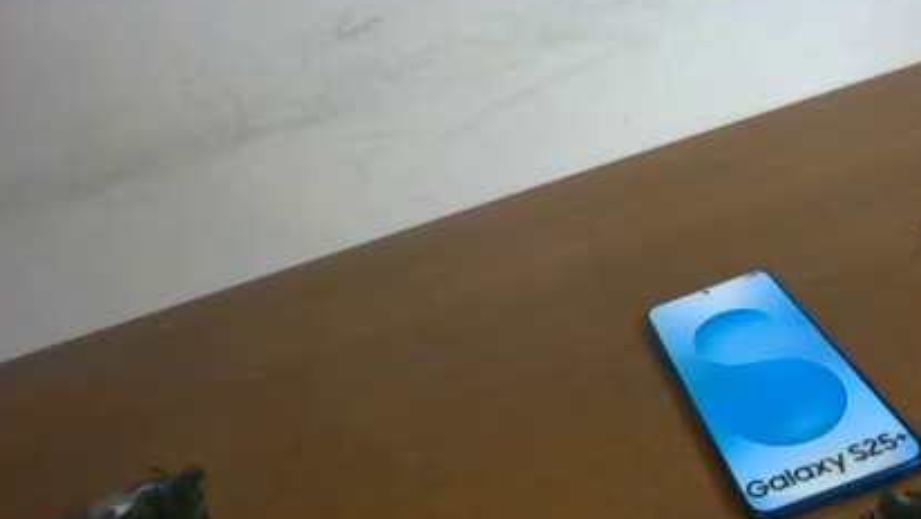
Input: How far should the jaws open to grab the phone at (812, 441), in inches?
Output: 2.9
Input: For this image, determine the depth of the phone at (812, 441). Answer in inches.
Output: 12.0
